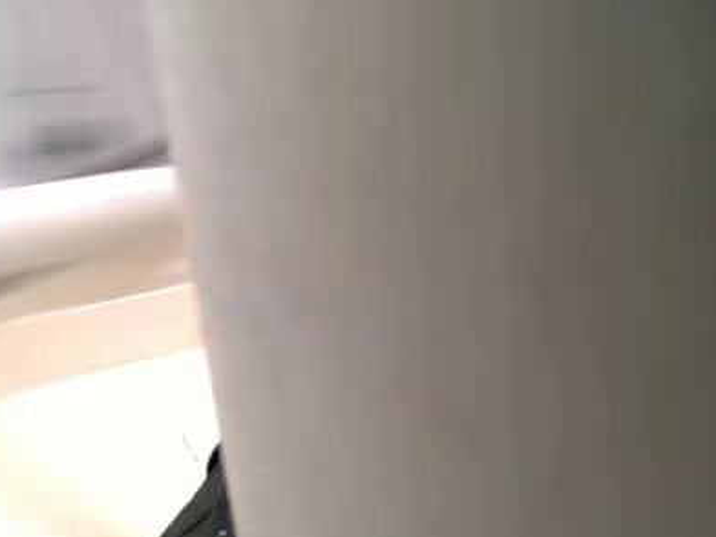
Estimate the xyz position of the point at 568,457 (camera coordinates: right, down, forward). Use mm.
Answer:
(15, 14, 52)

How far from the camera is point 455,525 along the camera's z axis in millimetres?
56

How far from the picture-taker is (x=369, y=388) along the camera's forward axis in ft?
0.18

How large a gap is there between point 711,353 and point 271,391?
3.4 cm

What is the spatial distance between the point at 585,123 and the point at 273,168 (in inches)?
0.88

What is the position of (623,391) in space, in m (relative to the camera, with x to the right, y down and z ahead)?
(0.019, 0.009, 0.050)

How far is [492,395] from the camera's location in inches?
2.04

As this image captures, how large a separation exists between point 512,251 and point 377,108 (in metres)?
0.01

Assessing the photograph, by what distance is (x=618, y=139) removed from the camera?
47 millimetres

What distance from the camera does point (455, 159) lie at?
0.162ft

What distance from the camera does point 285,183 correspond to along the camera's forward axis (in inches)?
2.16

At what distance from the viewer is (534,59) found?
0.157 ft

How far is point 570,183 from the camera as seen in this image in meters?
0.05

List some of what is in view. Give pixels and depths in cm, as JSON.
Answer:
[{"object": "leg", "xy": [534, 298], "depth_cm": 4.9}]
